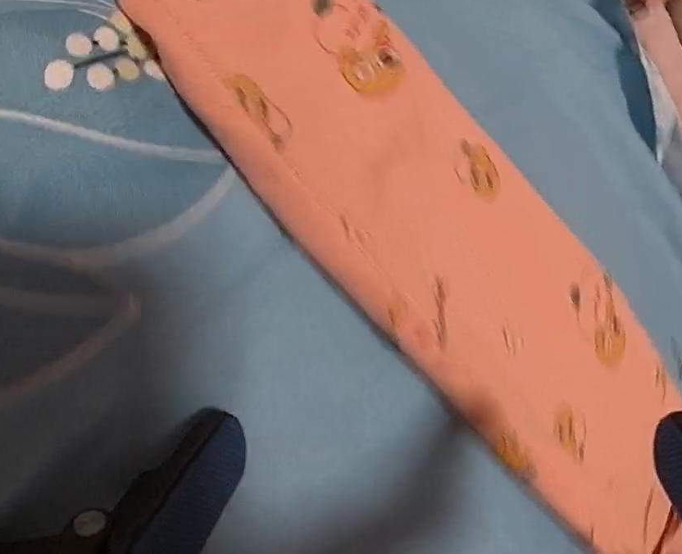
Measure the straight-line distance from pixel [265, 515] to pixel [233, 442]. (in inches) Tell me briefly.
Somewhere around 1.4 in.
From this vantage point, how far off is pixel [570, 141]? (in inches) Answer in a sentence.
I'd say 11.0 in.
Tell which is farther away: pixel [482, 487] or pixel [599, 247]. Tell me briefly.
Pixel [599, 247], I'd say.
